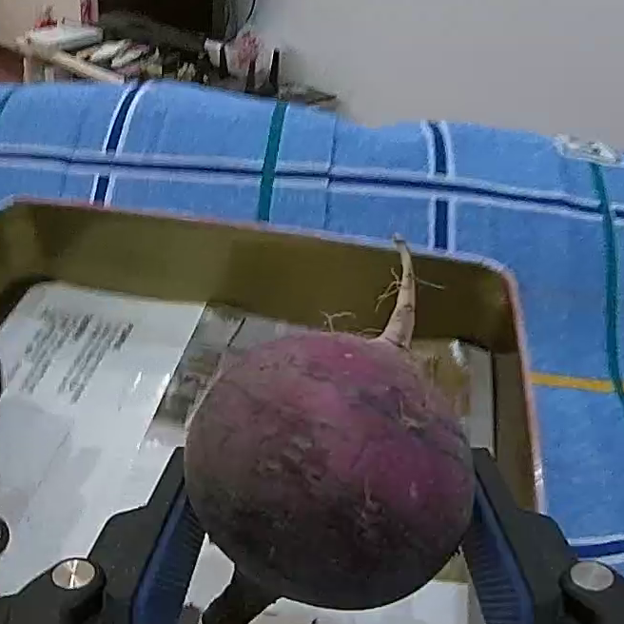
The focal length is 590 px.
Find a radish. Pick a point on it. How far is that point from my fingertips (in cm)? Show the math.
Where the fingertips would meet: at (332, 471), depth ~ 12.9 cm
Radish: at (328, 469), depth ~ 8.1 cm
Forward = object depth - fingertip depth = 8.1 - 12.9 = -4.8 cm
Right of the fingertips ~ -0.1 cm
Down from the fingertips ~ -1.4 cm
Straight-line distance = sqrt(forward**2 + right**2 + down**2) = sqrt((-4.8)**2 + (-0.1)**2 + (-1.4)**2) = 5.0 cm
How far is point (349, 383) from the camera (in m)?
0.091
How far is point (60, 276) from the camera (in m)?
0.239
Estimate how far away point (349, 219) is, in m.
0.246
